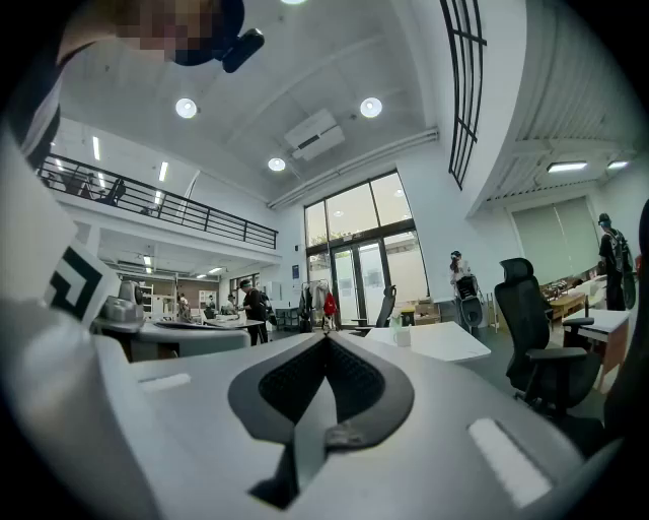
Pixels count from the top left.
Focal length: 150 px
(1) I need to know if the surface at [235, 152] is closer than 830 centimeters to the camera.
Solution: yes
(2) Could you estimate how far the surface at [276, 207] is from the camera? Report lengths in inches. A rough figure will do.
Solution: 231 inches
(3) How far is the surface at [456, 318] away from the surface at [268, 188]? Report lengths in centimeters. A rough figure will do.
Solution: 726 centimeters
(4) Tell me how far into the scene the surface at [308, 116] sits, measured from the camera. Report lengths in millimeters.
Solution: 3355 millimeters
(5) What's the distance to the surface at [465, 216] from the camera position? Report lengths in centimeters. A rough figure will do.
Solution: 261 centimeters
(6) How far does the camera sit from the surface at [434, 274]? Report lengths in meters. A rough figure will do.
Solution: 2.95 meters
